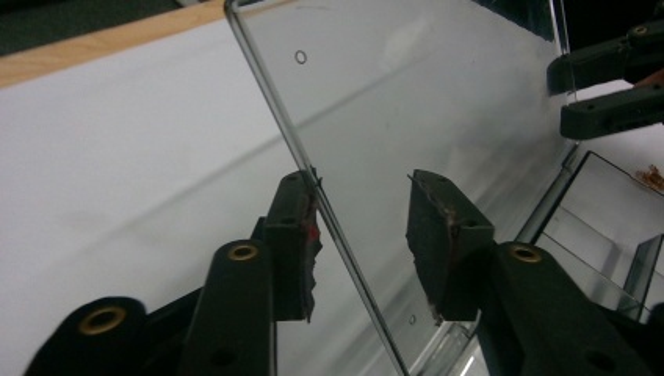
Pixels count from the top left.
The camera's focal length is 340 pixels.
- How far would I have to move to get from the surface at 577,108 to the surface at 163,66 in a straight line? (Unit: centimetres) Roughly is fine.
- Around 27cm, point to point.
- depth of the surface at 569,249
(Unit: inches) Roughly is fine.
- 8in or so.
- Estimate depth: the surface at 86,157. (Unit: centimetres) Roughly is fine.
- It's roughly 20cm from the lens.
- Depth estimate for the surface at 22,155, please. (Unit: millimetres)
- 193mm.
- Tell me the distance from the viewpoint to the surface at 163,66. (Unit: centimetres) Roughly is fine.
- Approximately 26cm.
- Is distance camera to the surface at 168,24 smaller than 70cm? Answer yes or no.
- Yes.
